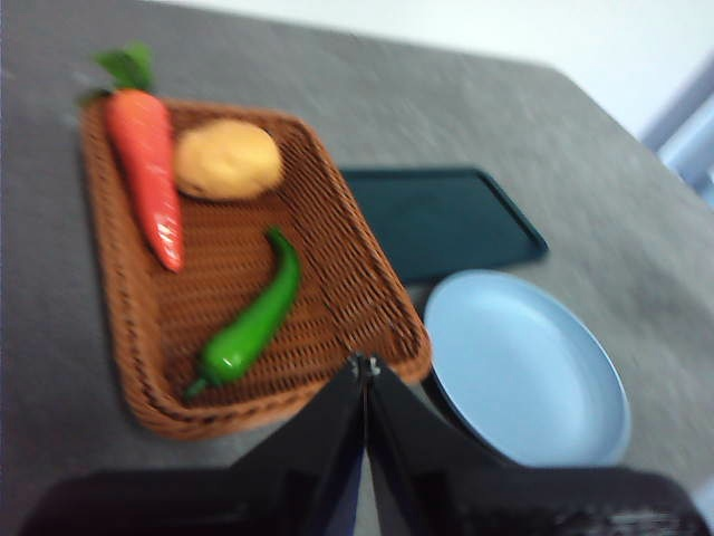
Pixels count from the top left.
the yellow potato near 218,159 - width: 8 cm.
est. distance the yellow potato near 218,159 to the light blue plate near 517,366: 31 cm.
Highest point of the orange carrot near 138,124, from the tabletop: 9 cm.
